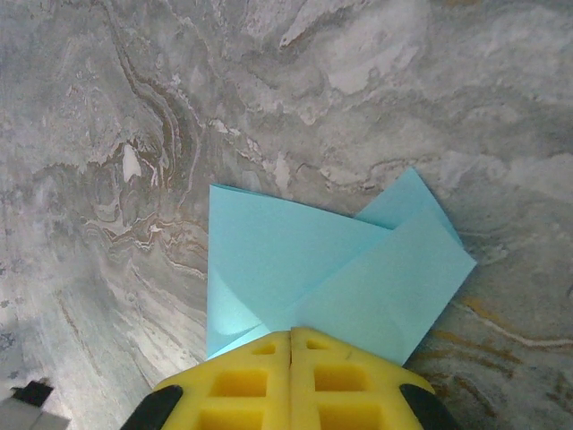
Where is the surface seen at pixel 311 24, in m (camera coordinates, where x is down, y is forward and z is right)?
(-0.046, 0.083, 0.006)

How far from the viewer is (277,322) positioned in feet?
0.34

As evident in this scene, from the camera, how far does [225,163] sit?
11.4 cm

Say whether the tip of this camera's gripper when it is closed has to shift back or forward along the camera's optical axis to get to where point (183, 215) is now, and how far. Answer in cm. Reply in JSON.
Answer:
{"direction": "forward", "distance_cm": 4.3}

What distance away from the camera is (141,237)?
16.8 centimetres

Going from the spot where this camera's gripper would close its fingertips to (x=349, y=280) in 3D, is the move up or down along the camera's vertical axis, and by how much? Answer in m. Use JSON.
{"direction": "up", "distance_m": 0.020}

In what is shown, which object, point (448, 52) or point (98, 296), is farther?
point (98, 296)

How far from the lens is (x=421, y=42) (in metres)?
0.07

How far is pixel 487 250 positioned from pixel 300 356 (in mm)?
43

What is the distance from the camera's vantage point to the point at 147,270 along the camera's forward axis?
0.17m

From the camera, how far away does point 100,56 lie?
0.18 m

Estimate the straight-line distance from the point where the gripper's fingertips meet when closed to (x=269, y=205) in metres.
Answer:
0.04

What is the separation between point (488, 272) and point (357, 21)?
57 millimetres

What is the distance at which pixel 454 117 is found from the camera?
0.06 m

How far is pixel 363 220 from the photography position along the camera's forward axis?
79 mm

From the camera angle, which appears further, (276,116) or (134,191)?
(134,191)

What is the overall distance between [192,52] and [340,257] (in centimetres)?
8.8

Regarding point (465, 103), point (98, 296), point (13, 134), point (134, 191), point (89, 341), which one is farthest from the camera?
point (13, 134)

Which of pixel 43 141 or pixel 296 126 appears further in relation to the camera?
pixel 43 141

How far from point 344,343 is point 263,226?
4.0 centimetres

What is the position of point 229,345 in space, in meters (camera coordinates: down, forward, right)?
(0.045, 0.121, -0.020)

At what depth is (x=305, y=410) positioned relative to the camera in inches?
2.22

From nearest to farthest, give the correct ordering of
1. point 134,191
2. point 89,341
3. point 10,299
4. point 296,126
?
point 296,126, point 134,191, point 89,341, point 10,299

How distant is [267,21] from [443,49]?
51 mm

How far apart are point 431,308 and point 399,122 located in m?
0.04

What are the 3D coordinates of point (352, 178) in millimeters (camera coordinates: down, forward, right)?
(-8, 80, 15)

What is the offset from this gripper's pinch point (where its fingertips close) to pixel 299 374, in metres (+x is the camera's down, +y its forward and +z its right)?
(-0.005, -0.026, 0.001)
